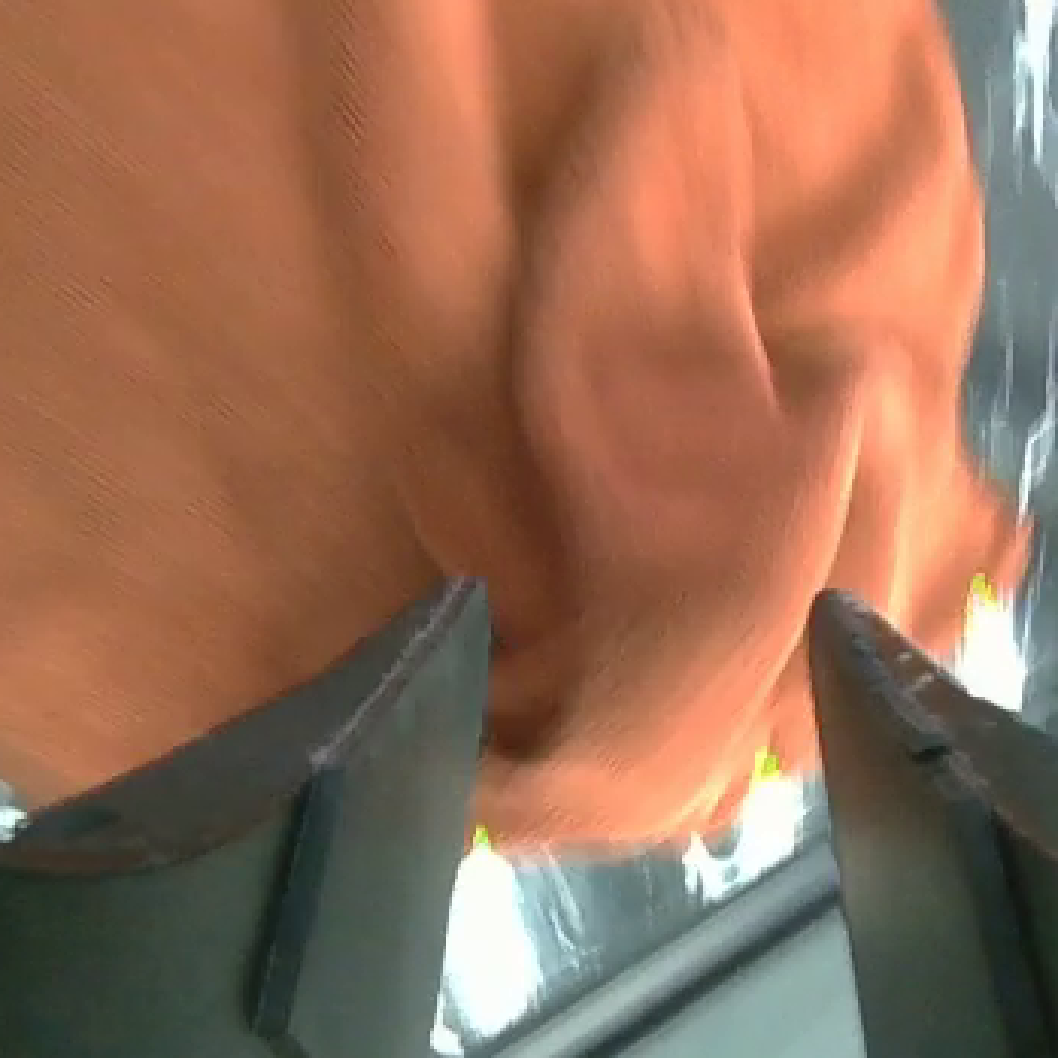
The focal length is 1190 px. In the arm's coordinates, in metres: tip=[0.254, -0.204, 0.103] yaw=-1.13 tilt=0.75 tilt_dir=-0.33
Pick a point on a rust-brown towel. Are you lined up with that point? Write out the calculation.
Rust-brown towel: pixel (283, 174)
Going straight down, the gripper lands at: (387, 424)
Offset right in the image ≈ -0.015 m
Offset up in the image ≈ 0.046 m
Image right, in the arm's axes = (cos(yaw), sin(yaw)) = (cos(-1.13), sin(-1.13)) = (0.427, -0.904)
Image up, in the arm's axes = (-sin(yaw), cos(yaw)) = (0.904, 0.427)
Move = offset right * image right + offset up * image up = -0.015 * (0.427, -0.904) + 0.046 * (0.904, 0.427) = (0.035, 0.033) m
Goal = tip + move = (0.254, -0.204) + (0.035, 0.033) = (0.289, -0.171) m
Length of the move = sqrt(0.035^2 + 0.033^2) = 0.048 m
Lined up (within 0.02 m)? 0.048 >= 0.02, so no
